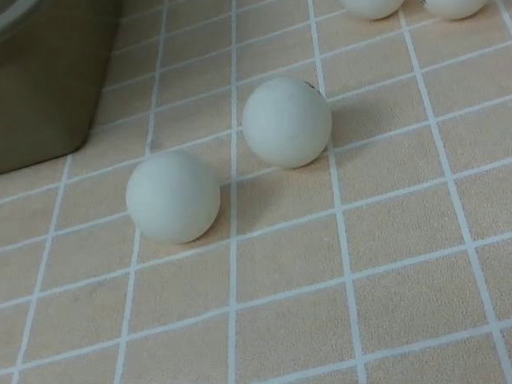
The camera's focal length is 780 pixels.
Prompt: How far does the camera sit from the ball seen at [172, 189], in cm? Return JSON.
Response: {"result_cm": 31.8}

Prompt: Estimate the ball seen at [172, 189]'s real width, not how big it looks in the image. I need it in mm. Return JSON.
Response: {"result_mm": 39}

